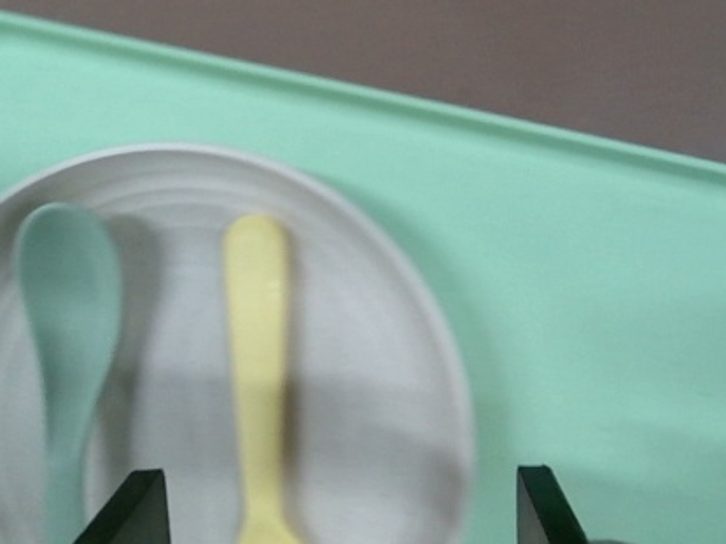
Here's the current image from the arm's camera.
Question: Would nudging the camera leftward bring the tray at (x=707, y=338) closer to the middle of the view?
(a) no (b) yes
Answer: (a)

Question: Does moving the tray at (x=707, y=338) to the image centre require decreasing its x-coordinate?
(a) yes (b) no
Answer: (a)

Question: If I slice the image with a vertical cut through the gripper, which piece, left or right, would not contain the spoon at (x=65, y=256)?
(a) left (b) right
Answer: (b)

